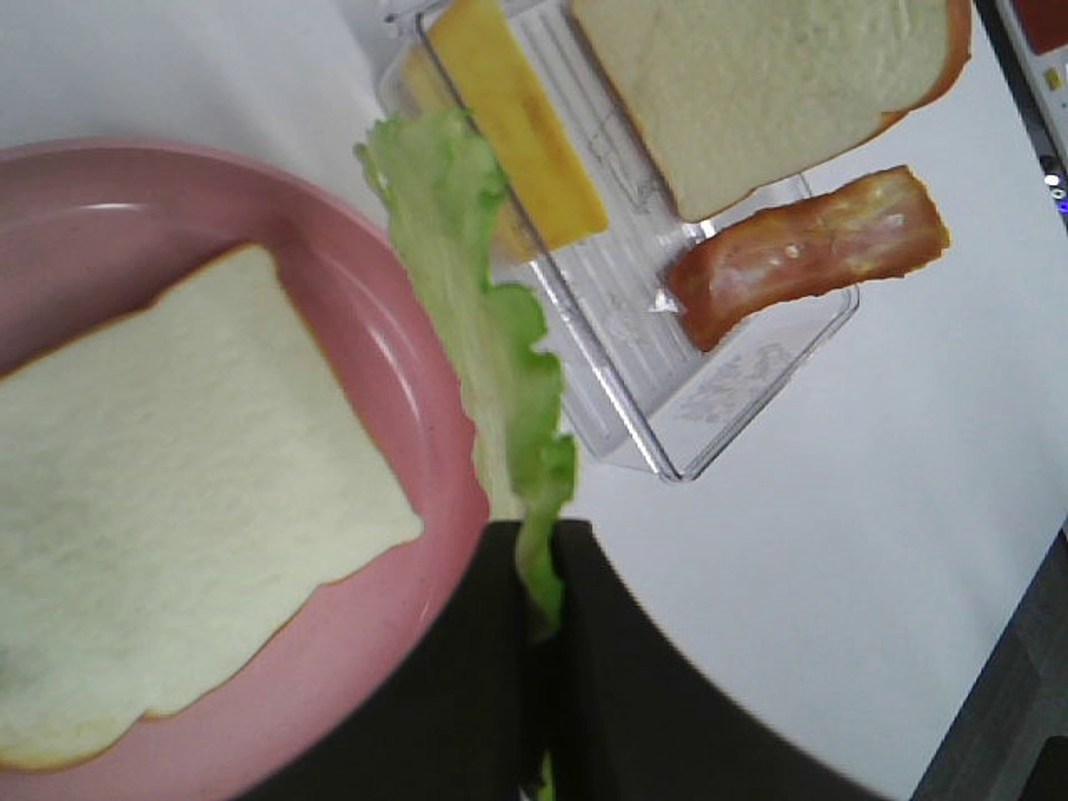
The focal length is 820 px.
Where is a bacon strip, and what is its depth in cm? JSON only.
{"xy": [876, 226], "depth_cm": 33.6}
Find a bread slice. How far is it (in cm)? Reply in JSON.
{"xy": [194, 476], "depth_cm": 23.2}
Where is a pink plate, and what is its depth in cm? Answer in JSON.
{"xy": [105, 217], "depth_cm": 24.0}
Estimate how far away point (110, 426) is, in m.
0.22
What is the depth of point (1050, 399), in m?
0.54
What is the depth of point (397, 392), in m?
0.28
